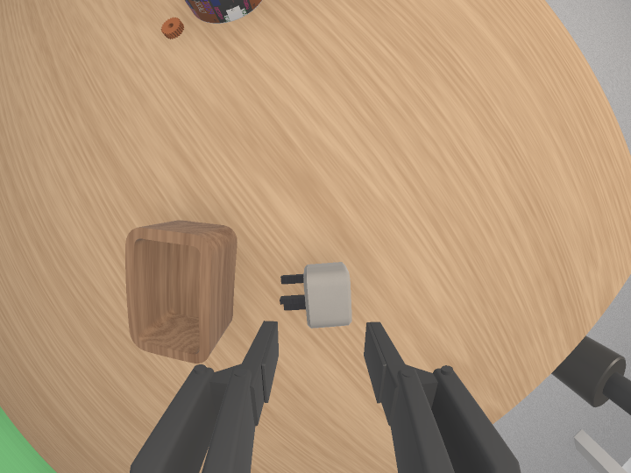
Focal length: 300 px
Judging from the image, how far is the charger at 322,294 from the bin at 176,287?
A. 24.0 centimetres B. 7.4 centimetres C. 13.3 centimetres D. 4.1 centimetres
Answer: C.
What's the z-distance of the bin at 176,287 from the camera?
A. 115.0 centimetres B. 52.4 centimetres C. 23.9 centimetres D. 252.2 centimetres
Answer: C.
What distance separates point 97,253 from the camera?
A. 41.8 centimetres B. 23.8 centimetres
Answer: B.
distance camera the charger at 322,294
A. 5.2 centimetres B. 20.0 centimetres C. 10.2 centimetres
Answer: B.
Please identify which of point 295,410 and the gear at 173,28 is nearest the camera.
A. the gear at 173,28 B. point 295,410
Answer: A.
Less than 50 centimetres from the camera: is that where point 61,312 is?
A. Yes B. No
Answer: A.
